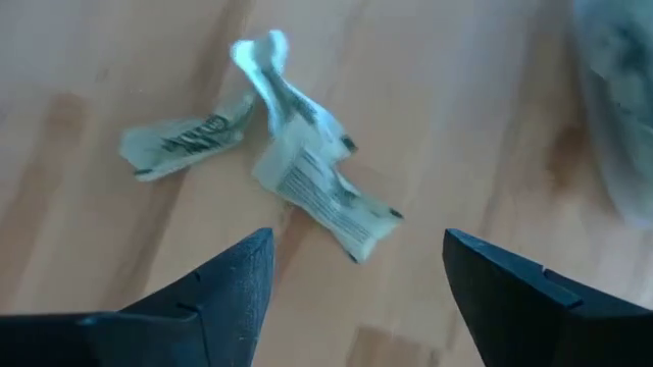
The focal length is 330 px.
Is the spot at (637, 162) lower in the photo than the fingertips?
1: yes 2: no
2: no
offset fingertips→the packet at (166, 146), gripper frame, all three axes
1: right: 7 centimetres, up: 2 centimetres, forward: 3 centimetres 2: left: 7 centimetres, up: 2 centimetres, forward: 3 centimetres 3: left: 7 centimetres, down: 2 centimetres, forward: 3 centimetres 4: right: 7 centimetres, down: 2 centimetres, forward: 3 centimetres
2: left: 7 centimetres, up: 2 centimetres, forward: 3 centimetres
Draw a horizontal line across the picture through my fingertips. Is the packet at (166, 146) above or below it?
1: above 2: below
1: above
